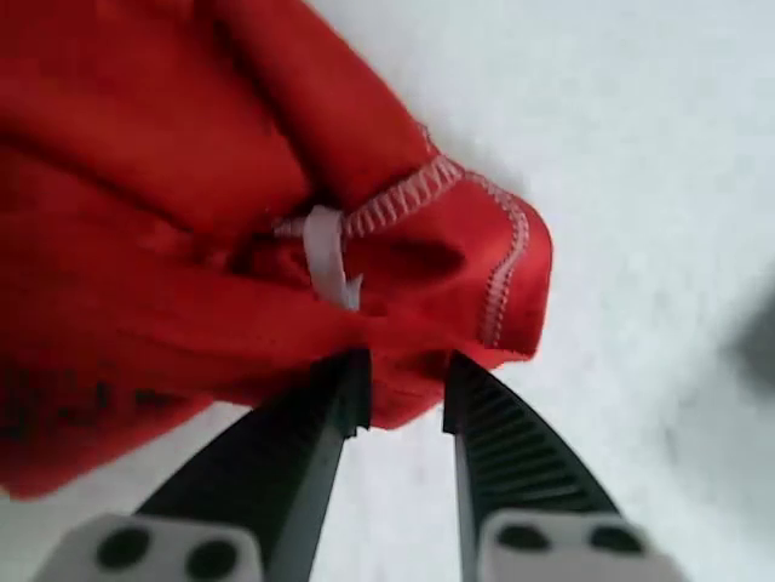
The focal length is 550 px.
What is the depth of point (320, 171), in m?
0.122
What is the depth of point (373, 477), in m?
0.169
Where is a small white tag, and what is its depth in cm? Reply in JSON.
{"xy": [323, 257], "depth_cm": 12.7}
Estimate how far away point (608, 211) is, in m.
0.156
